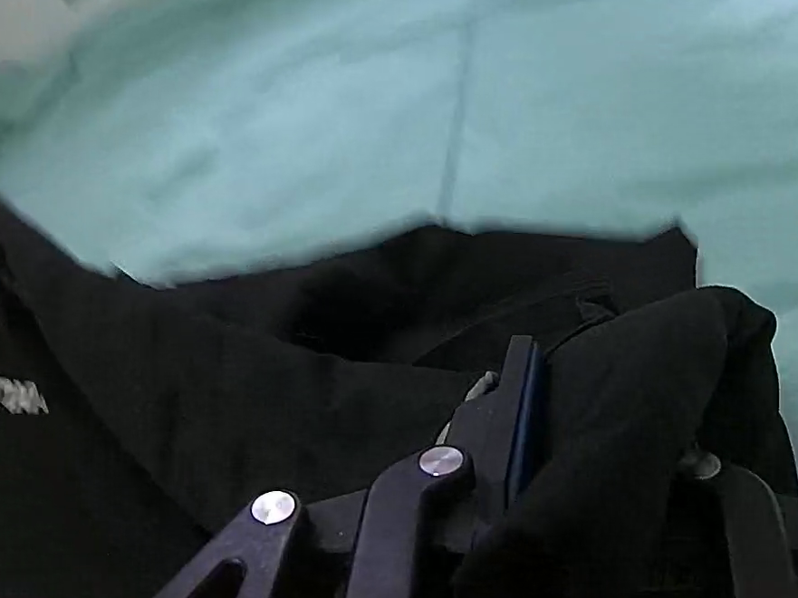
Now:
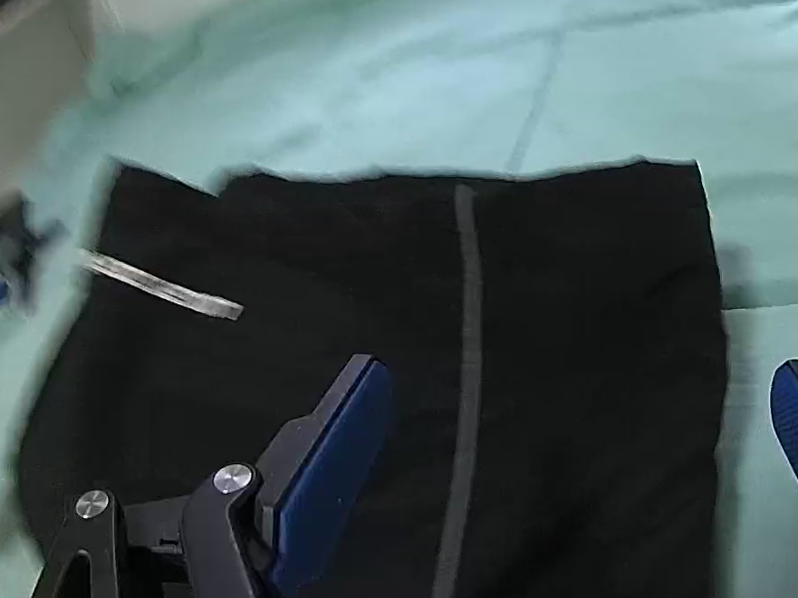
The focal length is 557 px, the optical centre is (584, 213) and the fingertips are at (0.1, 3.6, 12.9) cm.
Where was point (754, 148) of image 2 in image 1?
[720, 138]
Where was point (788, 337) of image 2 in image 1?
out of view
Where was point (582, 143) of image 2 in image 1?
[522, 146]
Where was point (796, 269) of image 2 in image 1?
[796, 267]
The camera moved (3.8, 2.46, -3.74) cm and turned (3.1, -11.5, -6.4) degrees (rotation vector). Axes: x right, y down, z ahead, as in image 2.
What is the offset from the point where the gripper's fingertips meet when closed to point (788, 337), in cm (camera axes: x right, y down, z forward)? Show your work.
Match in image 1: out of view, so can't triangulate
Estimated depth ≈ 23.5 cm
Right of the camera ≈ 9.2 cm
Down from the camera ≈ 5.6 cm
From the fingertips = (right, down, depth) − fingertips = (9.2, 5.6, 23.5) − (0.1, 3.6, 12.9) = (9.1, 2.0, 10.6) cm
Between the fingers? no
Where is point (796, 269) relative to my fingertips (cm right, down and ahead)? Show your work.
Match in image 1: (796, 267)
Lens distortion: small
With the camera's turn undone = (796, 267) rotated by (-3.1, 11.5, 6.4) degrees = (929, 338)
Shift in x = 929 − 796 = 133 px
Pixels from centre = 929 − 584 = 345 px
Depth = (focal length × move right − pixels from centre × move ahead) ÷ shift = (557 × 3.8 − 345 × (-3.74)) ÷ 133 = (2116.6 − (-1290.3)) ÷ 133 = 3406.9 ÷ 133 = 25.6 cm
Right of the camera ≈ 10.3 cm
Down from the camera ≈ 2.7 cm
From the fingertips = (right, down, depth) − fingertips = (10.3, 2.7, 25.6) − (0.1, 3.6, 12.9) = (10.2, -0.9, 12.7) cm
Between the fingers? no
